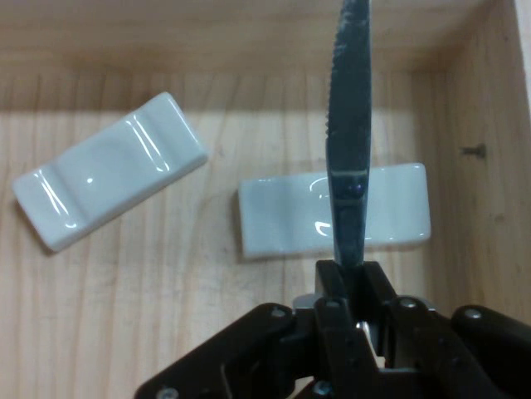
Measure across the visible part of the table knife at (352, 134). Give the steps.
Real span ≈ 1.4 cm
Edge pixels: (327, 133), (371, 135)
Span in pixels = √((371 - 327)² + (135 - 133)²) = 44 px
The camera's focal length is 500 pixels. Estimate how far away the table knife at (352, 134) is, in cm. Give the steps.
Distance from the camera = focal length · real span / span in pixels = 500 · 1.4 / 44 = 15.9 cm
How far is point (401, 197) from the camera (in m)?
0.288
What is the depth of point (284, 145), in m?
0.319
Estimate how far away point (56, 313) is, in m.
0.294
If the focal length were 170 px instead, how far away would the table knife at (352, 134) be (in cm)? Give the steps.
Distance from the camera = focal length · real span / span in pixels = 170 · 1.4 / 44 = 5.4 cm
